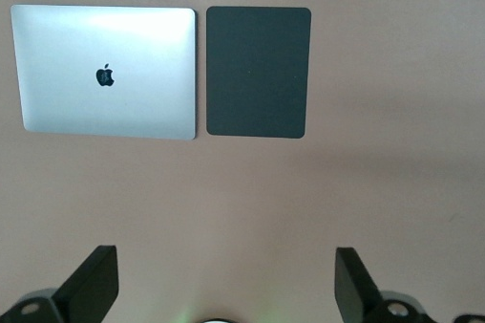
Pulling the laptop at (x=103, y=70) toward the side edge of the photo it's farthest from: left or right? right
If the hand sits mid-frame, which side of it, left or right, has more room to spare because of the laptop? right
